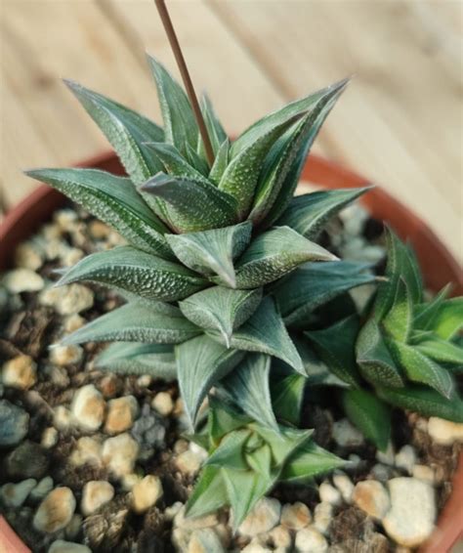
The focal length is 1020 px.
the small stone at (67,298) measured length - 1 cm
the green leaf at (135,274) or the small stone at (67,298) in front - The green leaf
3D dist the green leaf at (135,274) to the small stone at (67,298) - 5 cm
